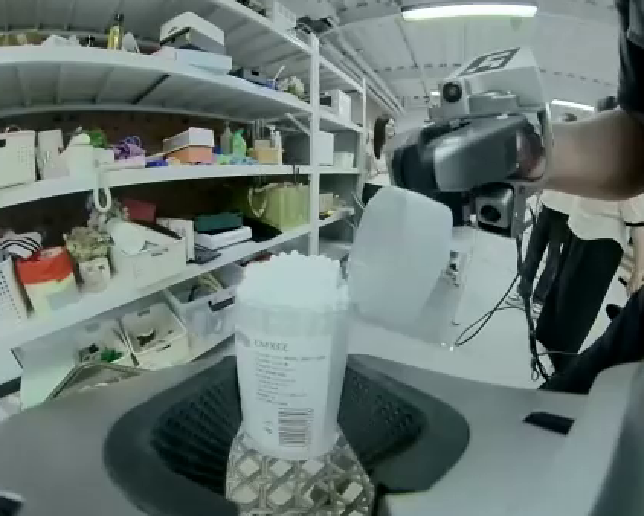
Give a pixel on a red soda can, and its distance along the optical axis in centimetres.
I can't find the red soda can in this picture.
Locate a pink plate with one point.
I don't see any pink plate in this image.
How much distance separates the camera from the cotton swab container?
That's 9 cm.
Does point <457, 168> lie farther from the camera than point <254, 226>?
no
Which object lies further away from the lens, point <170, 78> or point <368, 78>?
My answer is point <368, 78>.
